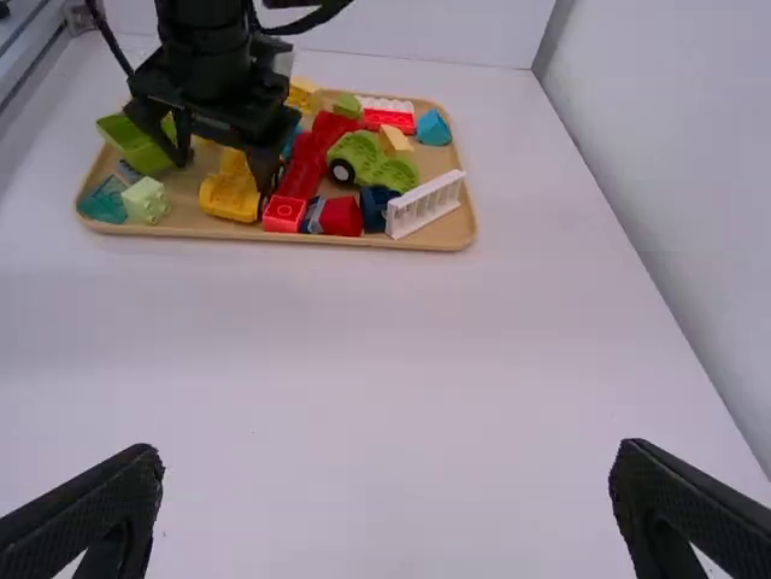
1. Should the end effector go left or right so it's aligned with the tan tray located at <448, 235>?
Right.
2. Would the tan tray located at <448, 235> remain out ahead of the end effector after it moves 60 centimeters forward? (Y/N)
N
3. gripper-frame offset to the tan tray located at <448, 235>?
Right by 6.0 centimeters / down by 8.2 centimeters / forward by 38.7 centimeters.
